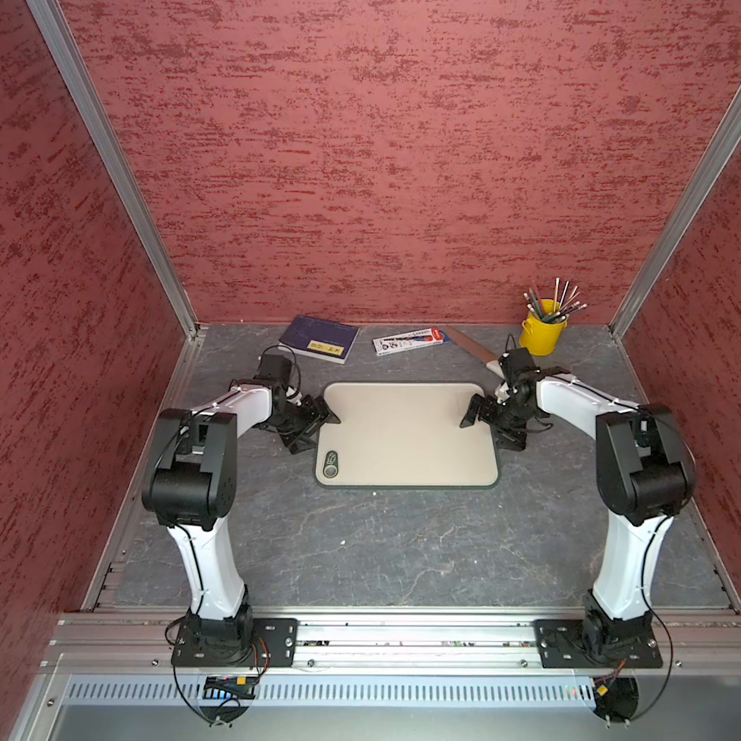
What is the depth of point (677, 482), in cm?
54.2
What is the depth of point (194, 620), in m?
0.640
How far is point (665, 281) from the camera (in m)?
1.079
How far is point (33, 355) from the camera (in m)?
0.713
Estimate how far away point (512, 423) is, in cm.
87.2
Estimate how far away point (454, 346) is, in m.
1.188
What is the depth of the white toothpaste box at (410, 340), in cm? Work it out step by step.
Edges: (373, 348), (446, 332)
True size ≈ 20.5 cm
Size in pixels = √((446 - 373)² + (348 - 332)²) = 75 px
Focal length ≈ 450 px
Distance from the camera = focal length × true size / size in pixels = 450 × 20.5 / 75 = 123.0 cm
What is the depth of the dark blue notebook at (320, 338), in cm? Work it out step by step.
Edges: (287, 329), (352, 347)
True size ≈ 18.6 cm
Size in pixels = √((352 - 287)² + (347 - 329)²) = 67 px
Distance from the camera = focal length × true size / size in pixels = 450 × 18.6 / 67 = 124.9 cm
